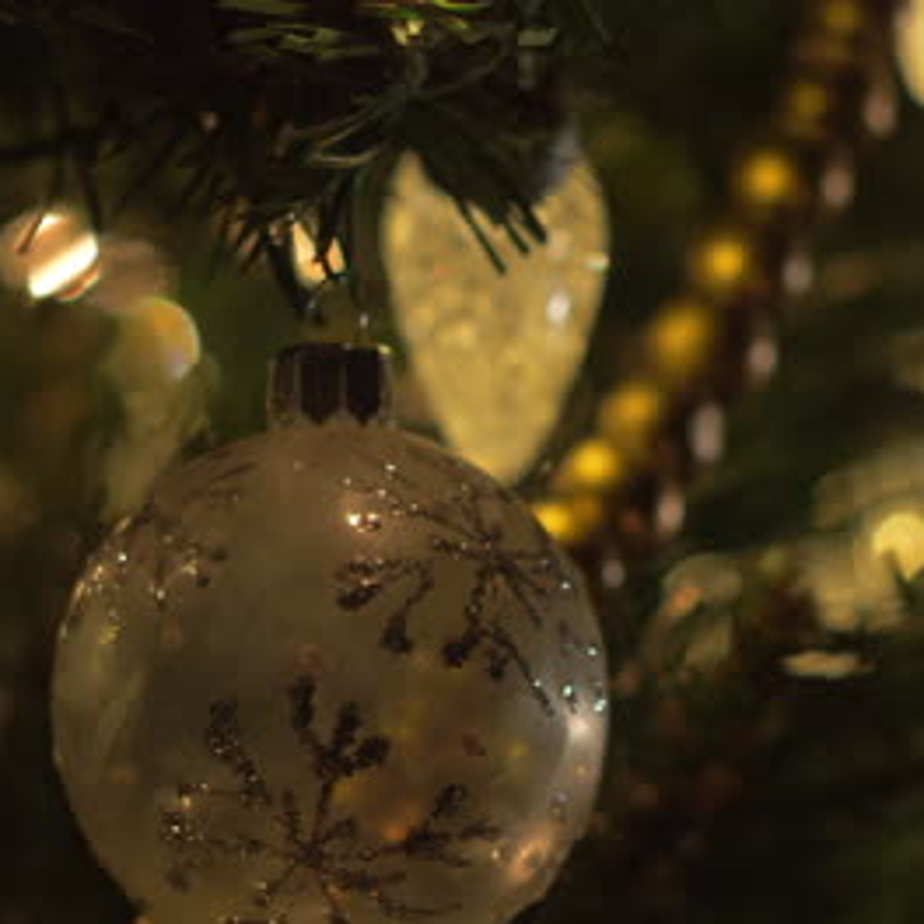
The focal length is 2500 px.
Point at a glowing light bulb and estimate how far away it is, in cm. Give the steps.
Location: (495, 313)
Endpoints: (481, 215), (505, 481)
Size in the image = √((505 - 481)² + (481 - 215)²) = 267 px
Real size ≈ 3.6 cm
Depth = focal length · real size / size in the image = 2500 · 3.6 / 267 = 33.7 cm
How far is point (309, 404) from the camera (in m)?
0.285
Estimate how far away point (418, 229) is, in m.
0.332
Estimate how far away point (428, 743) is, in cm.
26.4
